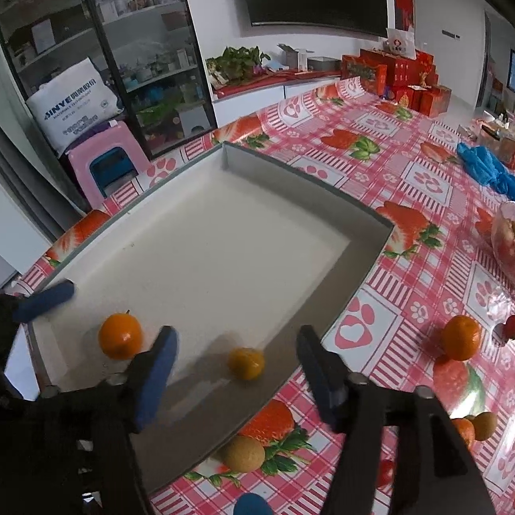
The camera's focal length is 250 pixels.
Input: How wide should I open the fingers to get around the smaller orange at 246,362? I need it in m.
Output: 0.025 m.
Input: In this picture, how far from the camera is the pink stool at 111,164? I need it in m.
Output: 0.887 m.
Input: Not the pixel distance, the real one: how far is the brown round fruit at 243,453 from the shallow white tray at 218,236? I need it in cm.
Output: 18.3 cm.
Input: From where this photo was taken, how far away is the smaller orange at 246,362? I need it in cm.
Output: 14.8 cm.
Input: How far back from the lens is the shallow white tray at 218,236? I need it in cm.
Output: 23.1 cm.
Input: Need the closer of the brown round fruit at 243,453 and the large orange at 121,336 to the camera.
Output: The brown round fruit.
